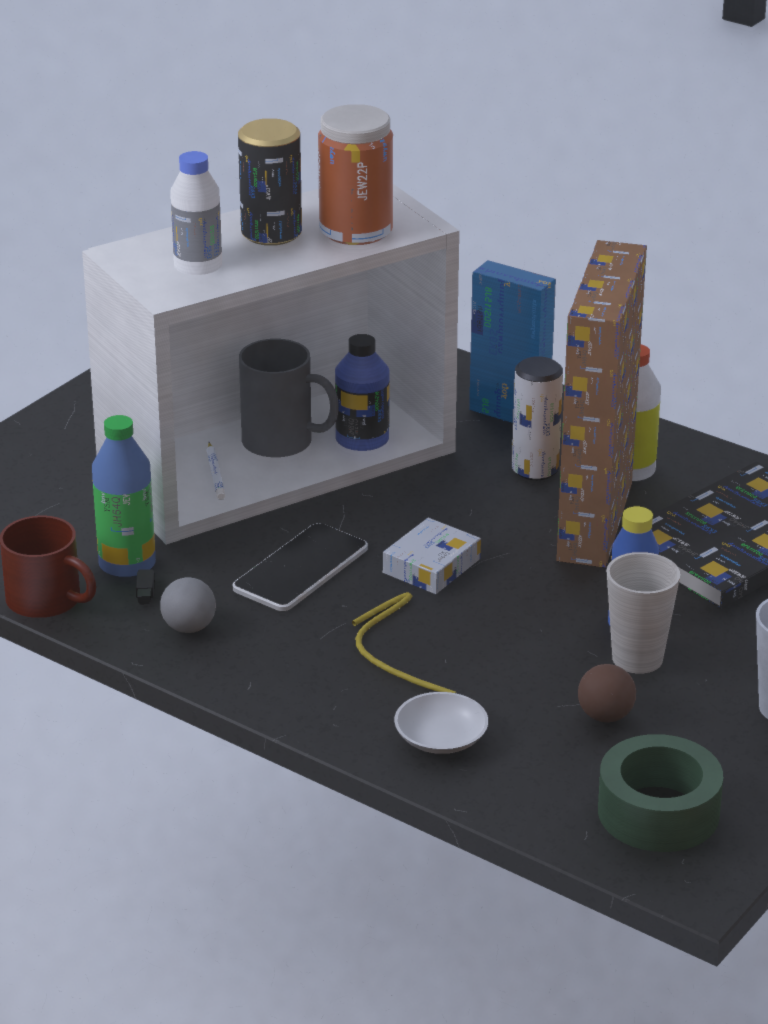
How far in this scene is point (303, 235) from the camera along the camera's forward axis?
108.20 inches

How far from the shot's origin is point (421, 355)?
287.8 cm

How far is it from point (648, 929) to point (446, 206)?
2.973 metres

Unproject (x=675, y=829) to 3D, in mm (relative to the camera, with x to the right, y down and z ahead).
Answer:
(264, 288, 2306)

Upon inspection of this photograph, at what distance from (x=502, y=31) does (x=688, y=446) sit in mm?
3095

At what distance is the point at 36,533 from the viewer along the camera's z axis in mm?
2663

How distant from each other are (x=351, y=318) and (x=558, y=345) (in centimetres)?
167.1

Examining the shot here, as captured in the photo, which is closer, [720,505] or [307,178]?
[720,505]

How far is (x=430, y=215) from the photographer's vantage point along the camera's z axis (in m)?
2.789

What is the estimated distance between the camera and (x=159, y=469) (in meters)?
2.701

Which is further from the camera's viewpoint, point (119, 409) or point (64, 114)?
point (64, 114)

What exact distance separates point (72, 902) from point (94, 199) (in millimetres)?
2111

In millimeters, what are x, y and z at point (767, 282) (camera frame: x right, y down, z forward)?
(723, -433, 4794)

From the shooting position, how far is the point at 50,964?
3.223 meters

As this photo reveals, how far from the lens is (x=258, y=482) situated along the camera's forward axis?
2.822 metres

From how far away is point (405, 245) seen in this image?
2.728m
